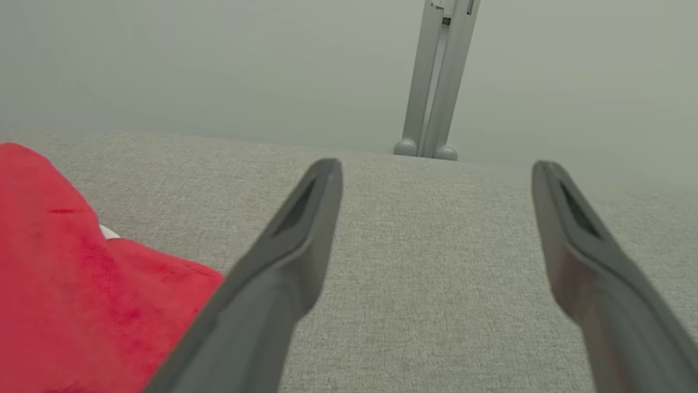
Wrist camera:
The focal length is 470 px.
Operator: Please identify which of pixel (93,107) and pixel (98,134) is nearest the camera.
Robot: pixel (98,134)
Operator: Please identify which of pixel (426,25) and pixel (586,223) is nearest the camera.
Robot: pixel (586,223)
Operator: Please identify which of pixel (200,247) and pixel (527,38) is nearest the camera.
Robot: pixel (200,247)
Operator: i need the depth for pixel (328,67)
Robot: about 72.9 cm
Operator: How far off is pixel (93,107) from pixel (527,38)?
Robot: about 67.7 cm
